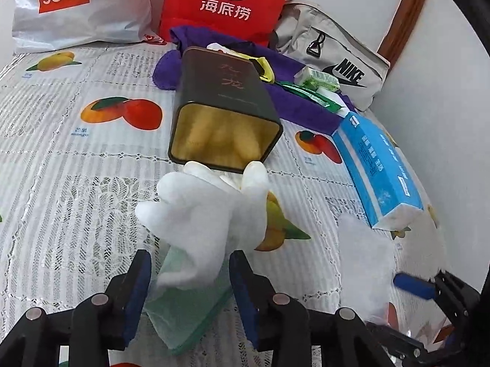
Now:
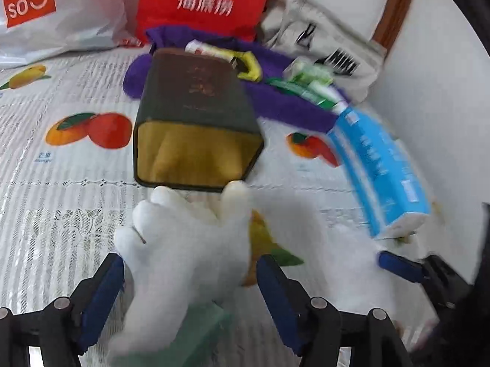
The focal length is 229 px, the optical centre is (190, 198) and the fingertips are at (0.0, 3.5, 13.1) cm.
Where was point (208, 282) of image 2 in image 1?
[230, 245]
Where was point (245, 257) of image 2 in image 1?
[262, 227]
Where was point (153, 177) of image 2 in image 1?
[183, 155]
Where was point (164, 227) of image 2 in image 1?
[195, 193]
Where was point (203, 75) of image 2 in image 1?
[232, 71]
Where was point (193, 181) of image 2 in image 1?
[217, 161]
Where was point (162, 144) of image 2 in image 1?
[198, 125]
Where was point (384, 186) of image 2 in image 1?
[382, 180]
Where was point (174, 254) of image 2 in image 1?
[203, 217]
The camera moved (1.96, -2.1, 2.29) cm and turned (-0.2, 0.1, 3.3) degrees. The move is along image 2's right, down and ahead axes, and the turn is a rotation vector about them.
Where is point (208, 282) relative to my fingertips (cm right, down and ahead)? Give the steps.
In image 1: (230, 245)
Lens distortion: too large to triangulate
Depth ≈ 11.5 cm
Right of the camera ≈ 1.0 cm
Down from the camera ≈ 4.5 cm
From the fingertips = (right, down, depth) - fingertips = (1.0, 4.5, 11.5) - (0.0, 3.5, 13.1) = (1.0, 1.0, -1.6) cm
If I closed now, would that point be between the fingertips? yes
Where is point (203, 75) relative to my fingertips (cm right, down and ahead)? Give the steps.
In image 1: (232, 71)
Lens distortion: too large to triangulate
Depth ≈ 15.5 cm
Right of the camera ≈ 1.1 cm
Down from the camera ≈ -9.3 cm
From the fingertips = (right, down, depth) - fingertips = (1.1, -9.3, 15.5) - (0.0, 3.5, 13.1) = (1.1, -12.8, 2.4) cm
If I closed now, would that point be between the fingertips? no
